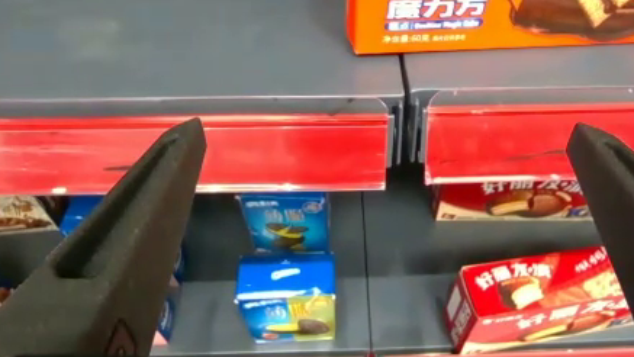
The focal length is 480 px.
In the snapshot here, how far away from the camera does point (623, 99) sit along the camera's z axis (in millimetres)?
219

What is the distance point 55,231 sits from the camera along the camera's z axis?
0.647 metres

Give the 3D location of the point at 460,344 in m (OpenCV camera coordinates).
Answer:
(0.160, 0.184, 0.525)

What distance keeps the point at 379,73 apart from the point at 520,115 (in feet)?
0.236

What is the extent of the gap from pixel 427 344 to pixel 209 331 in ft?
0.825

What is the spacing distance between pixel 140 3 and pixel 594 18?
0.250 m

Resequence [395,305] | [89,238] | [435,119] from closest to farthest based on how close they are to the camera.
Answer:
[89,238] < [435,119] < [395,305]

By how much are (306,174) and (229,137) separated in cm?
4.2

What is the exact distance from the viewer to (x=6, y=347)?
7.1cm

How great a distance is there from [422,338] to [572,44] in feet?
1.341

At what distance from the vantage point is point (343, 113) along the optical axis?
229 mm

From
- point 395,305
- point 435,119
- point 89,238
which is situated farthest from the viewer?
point 395,305

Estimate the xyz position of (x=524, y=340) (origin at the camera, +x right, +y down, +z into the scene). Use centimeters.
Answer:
(23.0, 17.9, 51.6)

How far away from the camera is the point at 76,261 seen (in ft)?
0.276

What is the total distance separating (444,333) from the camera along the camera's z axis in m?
0.555

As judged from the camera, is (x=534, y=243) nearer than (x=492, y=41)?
No

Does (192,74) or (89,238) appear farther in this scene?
(192,74)

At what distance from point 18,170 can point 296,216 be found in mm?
337

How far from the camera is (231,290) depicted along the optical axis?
59.3cm

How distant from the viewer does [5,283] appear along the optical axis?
560 mm

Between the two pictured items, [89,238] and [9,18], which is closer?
[89,238]

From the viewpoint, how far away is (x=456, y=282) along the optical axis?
50.4cm

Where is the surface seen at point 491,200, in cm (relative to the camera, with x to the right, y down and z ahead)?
(22.7, 2.9, 60.2)
